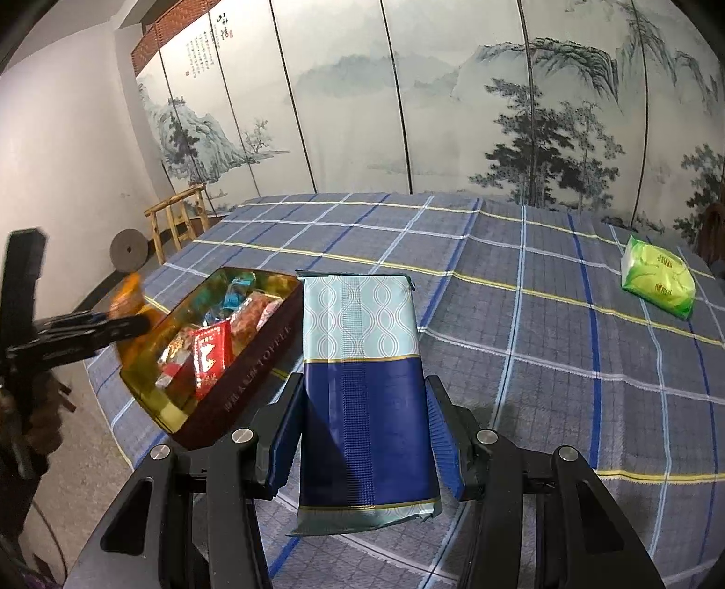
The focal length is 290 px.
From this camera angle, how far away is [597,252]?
36.7 centimetres

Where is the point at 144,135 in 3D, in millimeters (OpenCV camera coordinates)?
(-2338, -1744, 2071)

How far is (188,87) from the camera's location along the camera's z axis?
120.9 centimetres

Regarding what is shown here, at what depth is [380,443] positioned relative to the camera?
0.096 metres

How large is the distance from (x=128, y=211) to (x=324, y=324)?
3.401 metres

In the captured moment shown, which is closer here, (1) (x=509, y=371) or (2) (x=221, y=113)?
(1) (x=509, y=371)

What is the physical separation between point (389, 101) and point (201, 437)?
3.827 ft

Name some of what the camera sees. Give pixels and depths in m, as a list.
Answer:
- blue pack [362, 401]: 0.105 m

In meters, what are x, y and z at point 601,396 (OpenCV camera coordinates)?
(0.237, 0.097, 0.198)

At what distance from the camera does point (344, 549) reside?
0.152 m

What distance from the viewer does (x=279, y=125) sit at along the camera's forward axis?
3.975 feet

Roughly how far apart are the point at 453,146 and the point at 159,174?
3.084 metres

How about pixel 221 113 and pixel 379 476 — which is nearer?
pixel 379 476

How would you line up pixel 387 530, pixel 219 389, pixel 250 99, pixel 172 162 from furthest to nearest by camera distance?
pixel 172 162 → pixel 250 99 → pixel 219 389 → pixel 387 530

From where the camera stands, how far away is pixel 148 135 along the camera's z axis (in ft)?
6.920

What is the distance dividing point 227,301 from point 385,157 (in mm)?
968

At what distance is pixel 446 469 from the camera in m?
0.075

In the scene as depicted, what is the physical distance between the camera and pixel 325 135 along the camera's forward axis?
1.152 meters
